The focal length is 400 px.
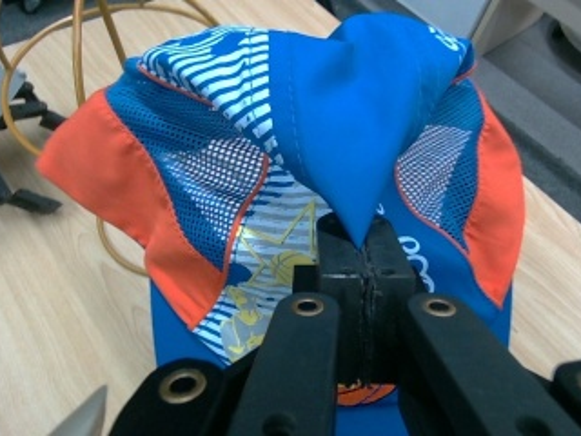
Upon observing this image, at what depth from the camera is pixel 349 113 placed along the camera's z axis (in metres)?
0.10

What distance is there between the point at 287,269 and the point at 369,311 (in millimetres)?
48

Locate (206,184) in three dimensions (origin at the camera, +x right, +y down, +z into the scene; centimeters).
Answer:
(-2.6, -1.1, 12.6)

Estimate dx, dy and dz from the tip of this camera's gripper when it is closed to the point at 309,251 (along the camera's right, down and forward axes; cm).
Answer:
(-1.0, 0.4, 1.0)

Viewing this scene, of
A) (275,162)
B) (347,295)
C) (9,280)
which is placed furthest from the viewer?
(9,280)

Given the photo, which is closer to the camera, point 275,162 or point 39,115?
point 275,162

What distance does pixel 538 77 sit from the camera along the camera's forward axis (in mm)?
1512

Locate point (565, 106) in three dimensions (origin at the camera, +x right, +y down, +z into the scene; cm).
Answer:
(105.9, -43.1, 144.1)

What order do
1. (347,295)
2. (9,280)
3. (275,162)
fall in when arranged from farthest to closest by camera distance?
(9,280), (275,162), (347,295)

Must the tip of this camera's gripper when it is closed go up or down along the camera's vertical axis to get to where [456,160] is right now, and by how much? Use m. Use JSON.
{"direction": "up", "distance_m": 0.025}

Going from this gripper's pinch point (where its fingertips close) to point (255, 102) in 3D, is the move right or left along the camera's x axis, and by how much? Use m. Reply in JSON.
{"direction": "left", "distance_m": 0.025}

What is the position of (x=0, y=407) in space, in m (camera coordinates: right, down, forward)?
(-0.234, 0.154, 0.335)

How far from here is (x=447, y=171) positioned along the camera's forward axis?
127 mm

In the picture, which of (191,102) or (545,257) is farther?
(545,257)

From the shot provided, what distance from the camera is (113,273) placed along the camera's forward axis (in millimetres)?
395

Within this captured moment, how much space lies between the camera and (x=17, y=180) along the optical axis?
438 millimetres

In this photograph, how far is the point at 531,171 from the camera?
129.7cm

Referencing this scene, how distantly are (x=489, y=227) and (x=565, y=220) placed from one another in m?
0.43

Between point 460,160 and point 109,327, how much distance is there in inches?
13.72

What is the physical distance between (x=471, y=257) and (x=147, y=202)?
112 millimetres

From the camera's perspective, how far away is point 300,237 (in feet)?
0.40

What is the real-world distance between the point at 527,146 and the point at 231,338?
1.52 metres

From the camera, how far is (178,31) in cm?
58.5

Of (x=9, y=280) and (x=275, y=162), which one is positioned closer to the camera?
(x=275, y=162)

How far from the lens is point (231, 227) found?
127mm

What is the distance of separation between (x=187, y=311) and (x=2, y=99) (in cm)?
31.8

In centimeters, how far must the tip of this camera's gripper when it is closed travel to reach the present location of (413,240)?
2.5
